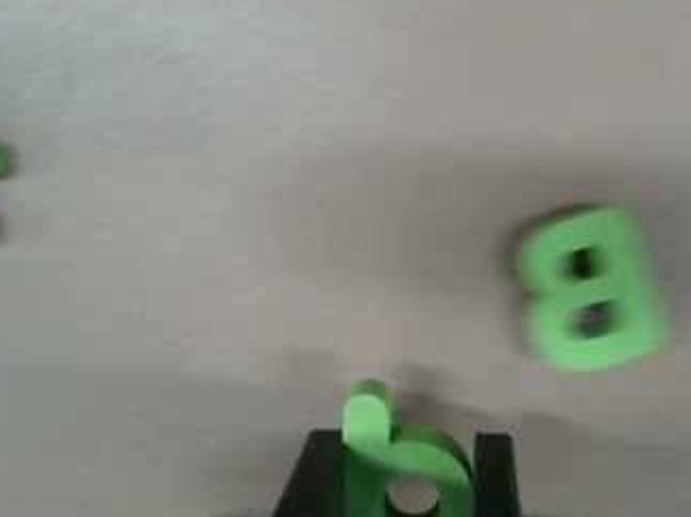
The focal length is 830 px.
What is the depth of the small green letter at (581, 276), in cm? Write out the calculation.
Real span ≈ 3.2 cm
Edges: (562, 216), (609, 365)
Apparent span = sqrt((609 - 562)^2 + (365 - 216)^2) = 156 px
Depth = focal length * real span / apparent span = 830 * 3.2 / 156 = 17.0 cm
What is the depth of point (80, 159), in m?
0.173
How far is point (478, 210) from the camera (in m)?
0.174
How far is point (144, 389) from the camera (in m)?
0.177
